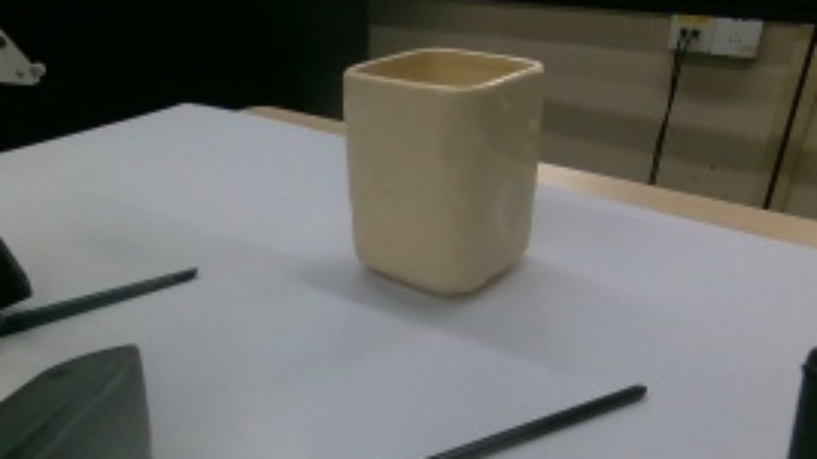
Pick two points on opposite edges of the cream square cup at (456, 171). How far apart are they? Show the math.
Physical size ≈ 9.8 cm
Edge pixels: (347, 171), (536, 171)
Size in pixels = 536 - 347 = 189 px
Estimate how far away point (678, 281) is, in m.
0.36
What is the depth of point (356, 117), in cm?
32.5
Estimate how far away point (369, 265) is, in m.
0.37
